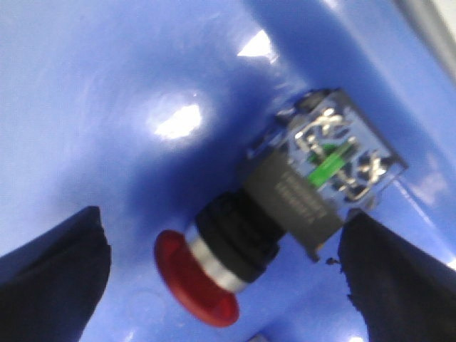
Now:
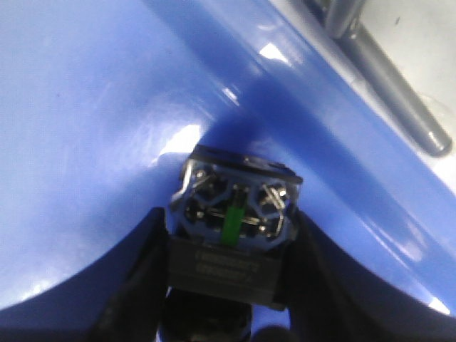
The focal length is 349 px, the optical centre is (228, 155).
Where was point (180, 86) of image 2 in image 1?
[206, 17]
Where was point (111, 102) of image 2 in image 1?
[134, 33]
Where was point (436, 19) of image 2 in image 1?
out of view
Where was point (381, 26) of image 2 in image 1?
out of view
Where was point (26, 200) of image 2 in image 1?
[43, 133]
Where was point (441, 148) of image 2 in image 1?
out of view
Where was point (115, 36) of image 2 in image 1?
out of view
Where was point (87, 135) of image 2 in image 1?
[108, 67]
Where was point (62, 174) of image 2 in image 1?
[81, 107]
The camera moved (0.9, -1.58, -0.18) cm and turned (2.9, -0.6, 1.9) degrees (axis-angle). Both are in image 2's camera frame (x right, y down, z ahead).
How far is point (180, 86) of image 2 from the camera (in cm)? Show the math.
Same point in image 1: (206, 17)
Lens distortion: small
With the camera's turn undone = (206, 17) rotated by (-2.9, 0.6, -1.9) degrees = (206, 38)
Shift in y = 38 − 86 = -48 px
Pixels from centre = 38 − 155 = -117 px
Depth = (focal length × move down − pixels from centre × move ahead) ÷ shift = (349 × (-1.58) − (-117) × (-0.18)) ÷ (-48) = (-551.42 − 21.06) ÷ (-48) = -572.48 ÷ (-48) = 11.9 cm
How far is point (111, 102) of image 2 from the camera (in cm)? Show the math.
Same point in image 1: (134, 33)
Lens distortion: small
With the camera's turn undone = (134, 33) rotated by (-2.9, 0.6, -1.9) degrees = (136, 56)
Shift in y = 56 − 102 = -46 px
Pixels from centre = 56 − 155 = -99 px
Depth = (focal length × move down − pixels from centre × move ahead) ÷ shift = (349 × (-1.58) − (-99) × (-0.18)) ÷ (-46) = (-551.42 − 17.82) ÷ (-46) = -569.24 ÷ (-46) = 12.4 cm
